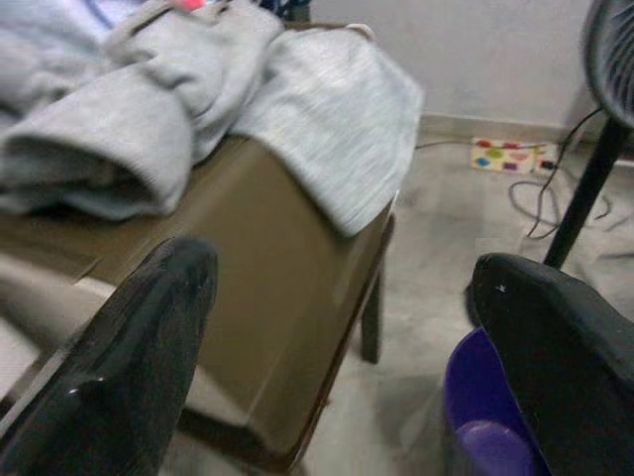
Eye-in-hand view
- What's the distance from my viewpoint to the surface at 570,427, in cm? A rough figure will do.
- 7 centimeters
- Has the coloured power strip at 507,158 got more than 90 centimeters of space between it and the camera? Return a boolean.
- true
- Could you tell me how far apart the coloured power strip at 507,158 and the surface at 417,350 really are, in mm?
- 781 millimeters
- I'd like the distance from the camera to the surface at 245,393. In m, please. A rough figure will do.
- 0.24 meters
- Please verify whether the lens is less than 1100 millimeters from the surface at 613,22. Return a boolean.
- true
